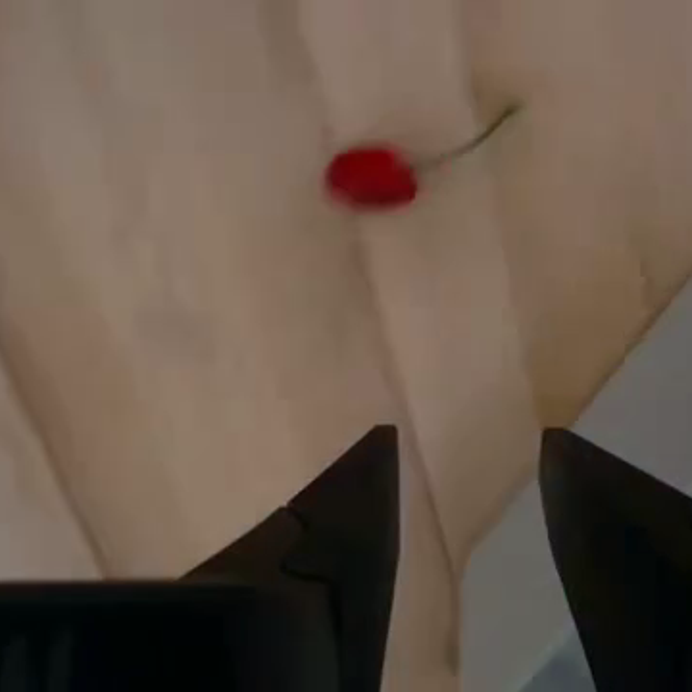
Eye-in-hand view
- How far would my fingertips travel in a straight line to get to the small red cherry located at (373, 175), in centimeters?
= 12
